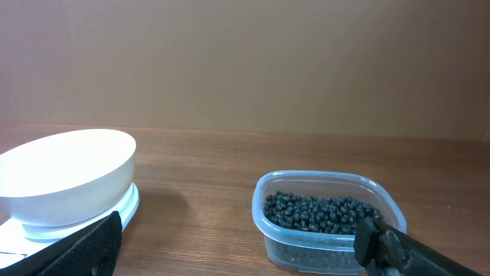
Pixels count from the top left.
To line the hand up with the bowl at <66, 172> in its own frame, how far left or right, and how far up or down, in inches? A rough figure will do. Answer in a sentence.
To line the gripper up with the bowl at <66, 172> in its own frame, it should move 11 in to the left and 5 in down.
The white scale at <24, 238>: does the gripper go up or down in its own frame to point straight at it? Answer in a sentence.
In the tool frame, pointing straight at the white scale at <24, 238> requires the gripper to move down.
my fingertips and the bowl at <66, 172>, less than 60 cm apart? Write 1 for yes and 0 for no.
1
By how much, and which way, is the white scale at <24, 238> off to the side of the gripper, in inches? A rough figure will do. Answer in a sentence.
The left-right offset of the white scale at <24, 238> with respect to the end effector is 10 in to the left.
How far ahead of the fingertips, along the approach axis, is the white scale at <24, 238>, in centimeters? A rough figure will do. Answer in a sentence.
Counting only the direction the gripper points, the white scale at <24, 238> is ahead of the jaw tips by 15 cm.
